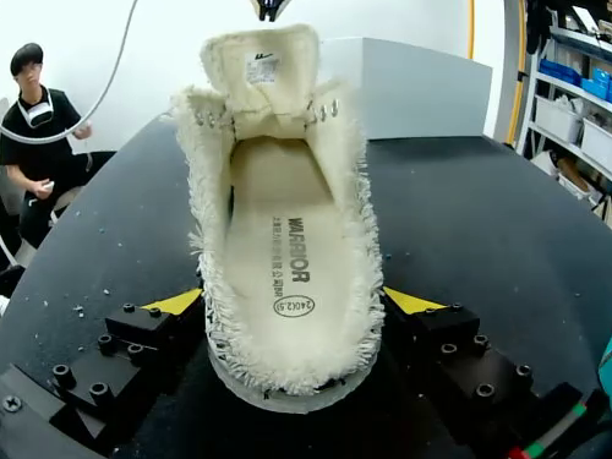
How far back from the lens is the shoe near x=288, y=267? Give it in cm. 12.5 cm.
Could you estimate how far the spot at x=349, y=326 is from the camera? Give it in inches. 3.4 in.
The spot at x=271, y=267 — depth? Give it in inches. 4.9 in.
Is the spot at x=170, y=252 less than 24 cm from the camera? Yes.
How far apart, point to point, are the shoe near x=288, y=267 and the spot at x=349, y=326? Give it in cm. 4.8 cm.
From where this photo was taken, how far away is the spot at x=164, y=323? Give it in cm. 7.1 cm.
